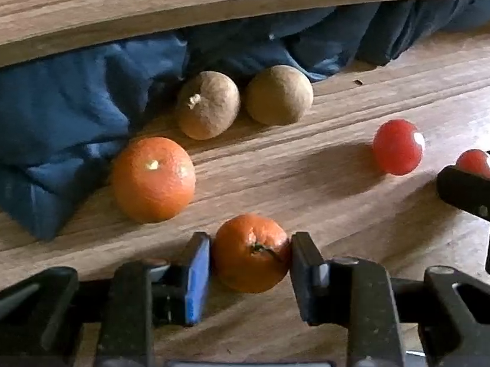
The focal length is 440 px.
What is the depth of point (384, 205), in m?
0.19
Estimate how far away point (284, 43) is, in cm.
19.3
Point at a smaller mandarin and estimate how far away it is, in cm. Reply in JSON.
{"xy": [251, 254], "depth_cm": 13.8}
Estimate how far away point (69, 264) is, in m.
0.15
